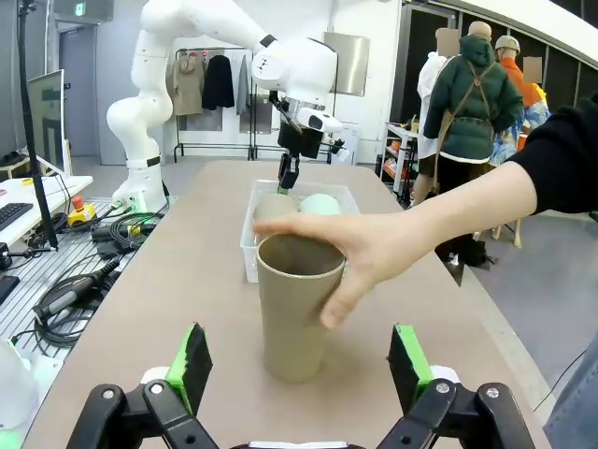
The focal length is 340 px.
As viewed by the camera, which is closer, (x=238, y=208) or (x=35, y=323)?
(x=35, y=323)

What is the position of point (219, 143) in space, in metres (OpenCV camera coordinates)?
(-1.025, -1.171, 4.139)

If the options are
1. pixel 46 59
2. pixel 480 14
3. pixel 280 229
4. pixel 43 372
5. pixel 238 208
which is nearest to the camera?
pixel 280 229

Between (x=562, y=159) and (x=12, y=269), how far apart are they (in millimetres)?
1175

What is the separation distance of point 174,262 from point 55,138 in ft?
2.526

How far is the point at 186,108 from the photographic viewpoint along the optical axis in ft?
12.323

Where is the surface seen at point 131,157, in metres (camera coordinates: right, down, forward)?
(-0.519, -0.241, 0.944)

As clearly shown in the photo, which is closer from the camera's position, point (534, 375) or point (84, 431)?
point (84, 431)

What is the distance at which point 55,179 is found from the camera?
1.164 metres

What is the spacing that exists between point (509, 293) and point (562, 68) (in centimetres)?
420.5

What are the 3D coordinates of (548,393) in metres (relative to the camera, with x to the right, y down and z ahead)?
(1.223, 0.774, 1.230)

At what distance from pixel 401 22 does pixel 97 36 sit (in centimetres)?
381.8

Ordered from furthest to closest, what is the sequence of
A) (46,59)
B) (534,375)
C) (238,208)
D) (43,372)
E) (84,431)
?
1. (46,59)
2. (534,375)
3. (238,208)
4. (43,372)
5. (84,431)

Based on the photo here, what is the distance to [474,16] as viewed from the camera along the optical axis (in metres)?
3.472

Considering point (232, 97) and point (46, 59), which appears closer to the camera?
point (46, 59)

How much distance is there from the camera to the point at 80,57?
3.430m

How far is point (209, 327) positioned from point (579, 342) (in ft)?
7.254

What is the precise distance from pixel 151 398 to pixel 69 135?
17.166 feet

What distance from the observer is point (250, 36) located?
694 mm

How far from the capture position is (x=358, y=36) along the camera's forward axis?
140.23 inches

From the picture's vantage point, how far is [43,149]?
1.008 metres

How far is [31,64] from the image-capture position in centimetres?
217.0

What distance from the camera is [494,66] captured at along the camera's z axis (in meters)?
1.623
